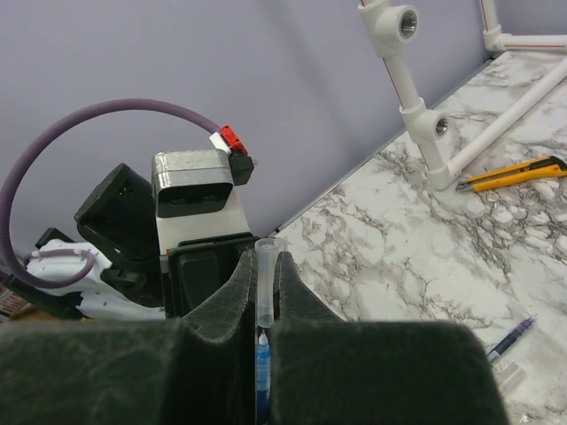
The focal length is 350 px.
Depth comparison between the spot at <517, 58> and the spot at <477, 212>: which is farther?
The spot at <517, 58>.

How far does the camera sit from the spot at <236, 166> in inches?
8.2 in.

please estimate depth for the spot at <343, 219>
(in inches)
26.1 in.

